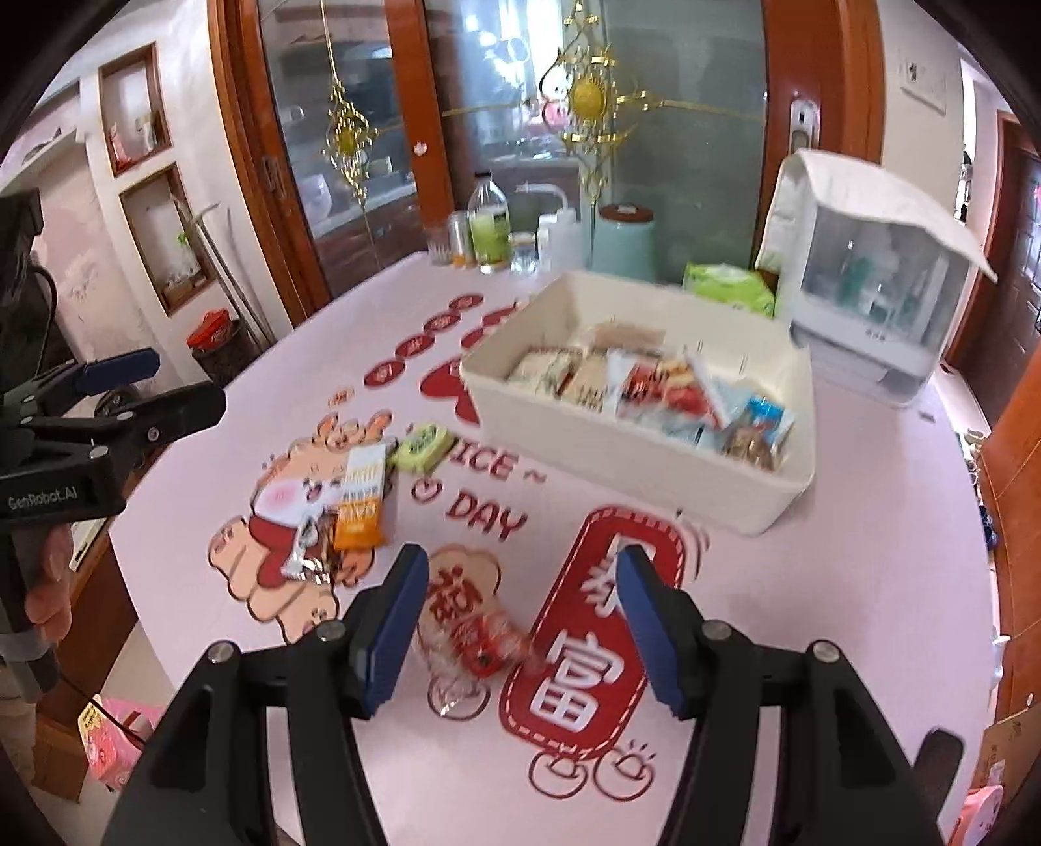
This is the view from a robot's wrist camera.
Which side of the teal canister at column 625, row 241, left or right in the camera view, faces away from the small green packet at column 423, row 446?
Right.
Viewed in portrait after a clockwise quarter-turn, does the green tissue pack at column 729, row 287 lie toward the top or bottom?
Bottom.
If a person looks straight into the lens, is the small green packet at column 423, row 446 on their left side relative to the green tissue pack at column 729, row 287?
No.
